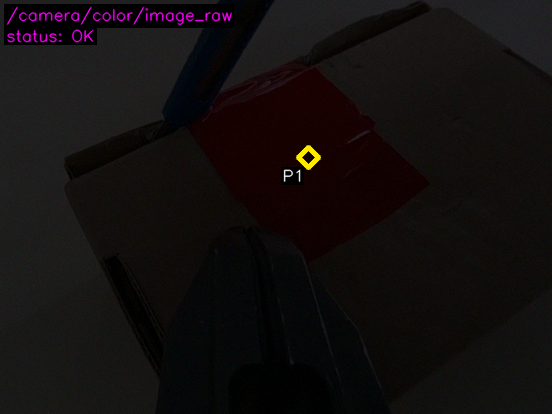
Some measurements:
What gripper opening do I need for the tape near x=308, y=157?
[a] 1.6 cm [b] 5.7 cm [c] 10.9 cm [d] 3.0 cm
[b] 5.7 cm
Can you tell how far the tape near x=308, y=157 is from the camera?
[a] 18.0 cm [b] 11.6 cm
[b] 11.6 cm
